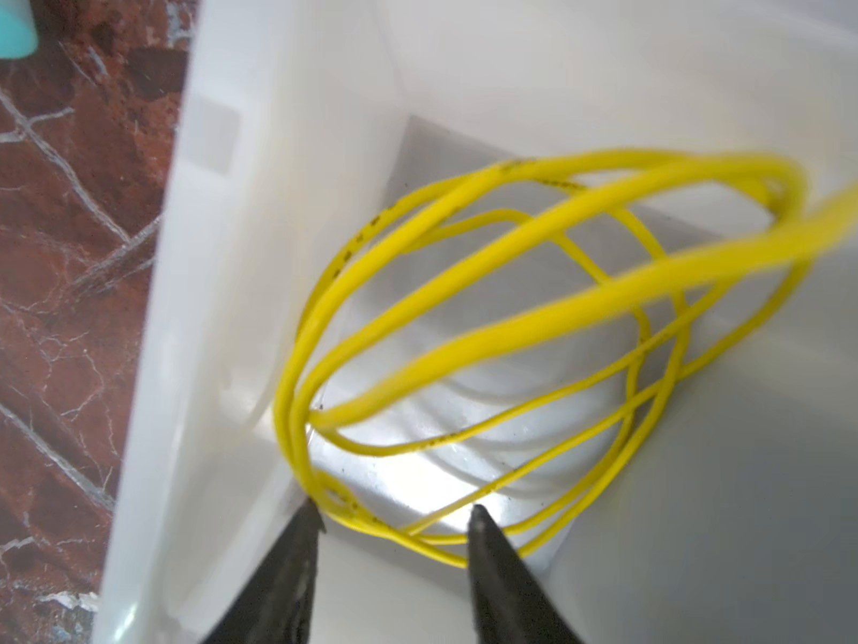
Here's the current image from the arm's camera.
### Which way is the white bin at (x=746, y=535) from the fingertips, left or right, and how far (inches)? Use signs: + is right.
2.9

